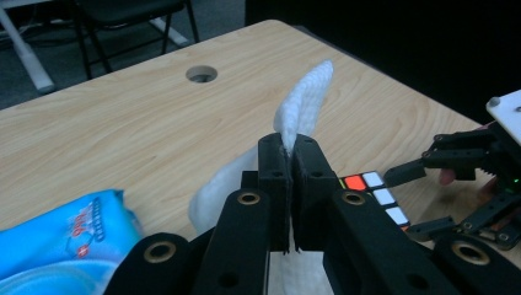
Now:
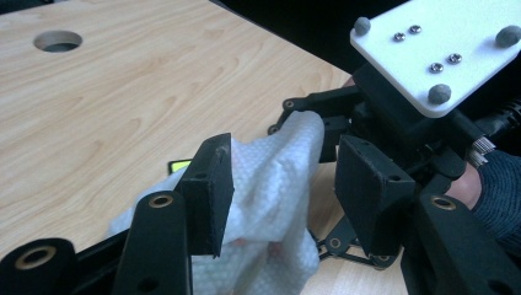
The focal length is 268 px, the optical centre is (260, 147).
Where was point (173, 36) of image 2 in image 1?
[284, 69]
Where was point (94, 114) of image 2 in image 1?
[231, 133]
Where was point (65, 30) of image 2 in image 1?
[206, 65]
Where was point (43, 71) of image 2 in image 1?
[194, 97]
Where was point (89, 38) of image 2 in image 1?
[222, 71]
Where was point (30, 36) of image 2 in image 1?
[183, 70]
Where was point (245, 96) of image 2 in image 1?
[347, 124]
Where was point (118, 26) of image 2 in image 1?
[241, 61]
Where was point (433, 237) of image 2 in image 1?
on the gripper
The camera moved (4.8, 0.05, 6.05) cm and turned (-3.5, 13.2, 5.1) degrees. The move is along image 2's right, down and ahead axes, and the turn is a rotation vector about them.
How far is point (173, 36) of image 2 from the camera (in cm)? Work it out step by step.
In image 1: (284, 69)
Lens distortion: small
Corrected for the turn = (284, 69) rotated by (3.5, -13.2, -5.1) degrees = (214, 51)
Shift in x = 214 − 173 = 41 px
Pixels from centre = 214 − 260 = -46 px
Depth = (focal length × move right − pixels from centre × move ahead) / shift = (268 × 4.8 − (-46) × 6.05) / 41 = (1286.4 − (-278.3)) / 41 = 1564.7 / 41 = 38.2 cm
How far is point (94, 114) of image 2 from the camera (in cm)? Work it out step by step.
In image 1: (231, 133)
Lens distortion: small
Corrected for the turn = (231, 133) rotated by (3.5, -13.2, -5.1) degrees = (164, 121)
Shift in x = 164 − 94 = 70 px
Pixels from centre = 164 − 260 = -96 px
Depth = (focal length × move right − pixels from centre × move ahead) / shift = (268 × 4.8 − (-96) × 6.05) / 70 = (1286.4 − (-580.8)) / 70 = 1867.2 / 70 = 26.7 cm
